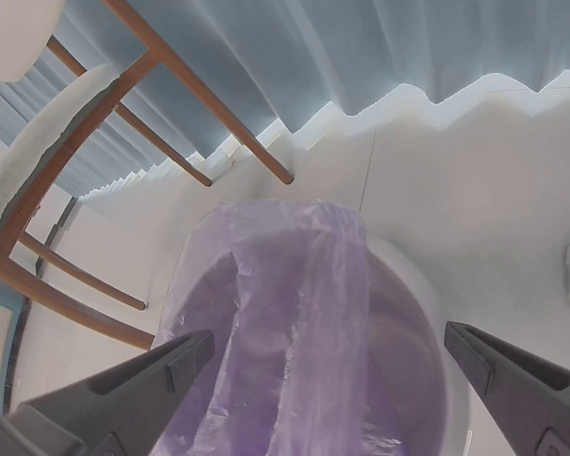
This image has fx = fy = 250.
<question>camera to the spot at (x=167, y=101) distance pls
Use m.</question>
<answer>0.704</answer>
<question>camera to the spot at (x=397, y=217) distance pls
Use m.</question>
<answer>0.395</answer>
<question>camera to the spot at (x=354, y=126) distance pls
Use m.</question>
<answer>0.571</answer>
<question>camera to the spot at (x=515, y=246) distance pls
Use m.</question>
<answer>0.258</answer>
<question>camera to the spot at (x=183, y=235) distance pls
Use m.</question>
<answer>0.772</answer>
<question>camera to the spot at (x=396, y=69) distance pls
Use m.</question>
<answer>0.467</answer>
